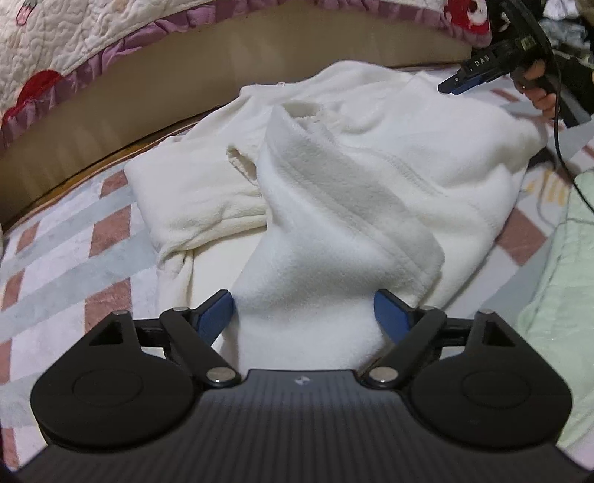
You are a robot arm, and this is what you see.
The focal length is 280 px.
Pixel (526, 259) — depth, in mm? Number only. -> 187
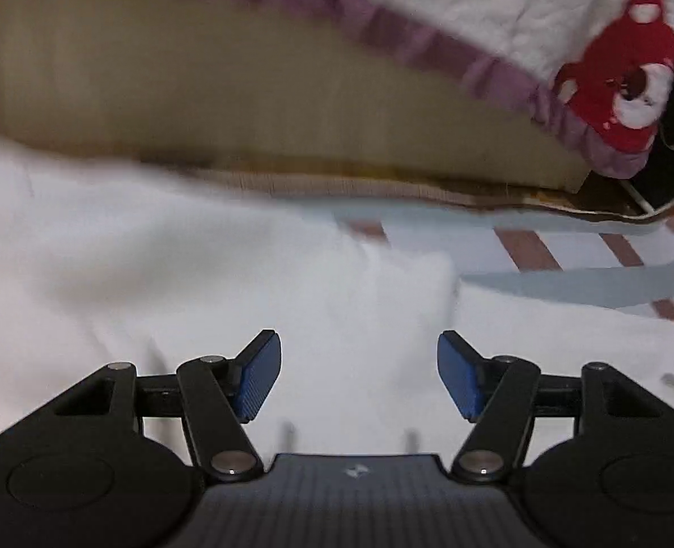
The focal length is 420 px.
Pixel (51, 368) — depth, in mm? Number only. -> 201
